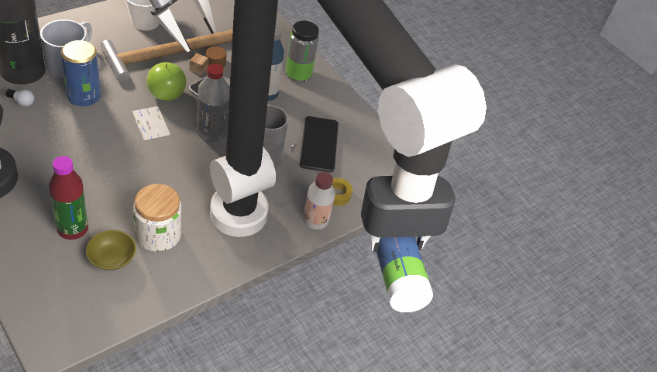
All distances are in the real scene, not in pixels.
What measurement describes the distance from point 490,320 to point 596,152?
905 millimetres

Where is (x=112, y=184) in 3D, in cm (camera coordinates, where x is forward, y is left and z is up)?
(145.0, 40.0, 0.4)

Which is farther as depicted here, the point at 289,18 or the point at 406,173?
the point at 289,18

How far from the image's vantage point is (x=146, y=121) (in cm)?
156.8

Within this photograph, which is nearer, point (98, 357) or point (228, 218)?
point (98, 357)

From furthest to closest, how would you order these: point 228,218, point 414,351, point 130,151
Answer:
point 414,351
point 130,151
point 228,218

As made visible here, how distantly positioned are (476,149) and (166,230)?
1641mm

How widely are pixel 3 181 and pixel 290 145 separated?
542 millimetres

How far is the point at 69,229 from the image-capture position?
1335mm

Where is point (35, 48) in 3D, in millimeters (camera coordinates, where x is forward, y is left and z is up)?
(1545, 580, 272)

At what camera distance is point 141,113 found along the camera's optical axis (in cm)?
158.0

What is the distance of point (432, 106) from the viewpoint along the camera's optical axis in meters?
0.81

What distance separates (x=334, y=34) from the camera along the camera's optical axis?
3.06 metres

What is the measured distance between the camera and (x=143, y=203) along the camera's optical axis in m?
1.31

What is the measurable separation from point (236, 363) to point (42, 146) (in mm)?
852

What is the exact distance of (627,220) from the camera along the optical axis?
262.8 centimetres

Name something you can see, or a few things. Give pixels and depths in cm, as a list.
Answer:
- jar (157, 217): 129.4 cm
- cylinder (216, 56): 168.5 cm

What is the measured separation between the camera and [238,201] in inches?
53.85
